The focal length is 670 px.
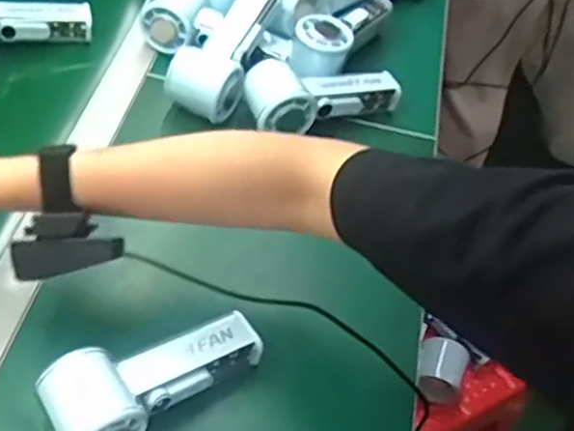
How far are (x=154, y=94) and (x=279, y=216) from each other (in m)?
0.33

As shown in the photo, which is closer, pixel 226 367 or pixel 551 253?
pixel 551 253

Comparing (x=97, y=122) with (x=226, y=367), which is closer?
(x=226, y=367)

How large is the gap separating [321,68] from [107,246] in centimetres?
35.2

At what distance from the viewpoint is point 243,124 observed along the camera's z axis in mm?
693

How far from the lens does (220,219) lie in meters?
0.45

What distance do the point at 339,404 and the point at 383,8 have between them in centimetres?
46.5

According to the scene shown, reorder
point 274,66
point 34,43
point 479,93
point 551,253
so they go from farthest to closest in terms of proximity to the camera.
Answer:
point 479,93, point 34,43, point 274,66, point 551,253

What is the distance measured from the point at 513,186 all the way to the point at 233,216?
0.18m

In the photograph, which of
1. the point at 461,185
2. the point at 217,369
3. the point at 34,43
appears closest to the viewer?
the point at 461,185

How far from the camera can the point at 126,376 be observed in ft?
1.51

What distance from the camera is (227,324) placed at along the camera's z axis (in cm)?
48.0

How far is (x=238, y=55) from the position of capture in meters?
0.65

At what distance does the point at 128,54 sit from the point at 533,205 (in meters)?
0.54

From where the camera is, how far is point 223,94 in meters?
0.64

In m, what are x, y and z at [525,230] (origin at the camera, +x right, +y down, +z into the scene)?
(0.106, 0.007, 0.317)

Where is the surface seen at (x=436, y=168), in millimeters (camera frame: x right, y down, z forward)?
(81, -25, 382)

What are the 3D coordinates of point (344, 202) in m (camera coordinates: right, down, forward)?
(0.033, -0.007, 0.401)

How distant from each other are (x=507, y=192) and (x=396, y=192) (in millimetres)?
69

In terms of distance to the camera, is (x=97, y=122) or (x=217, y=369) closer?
(x=217, y=369)

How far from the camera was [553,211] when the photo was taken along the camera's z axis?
1.024ft

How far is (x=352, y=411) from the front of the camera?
0.49 metres

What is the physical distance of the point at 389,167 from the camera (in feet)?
1.32
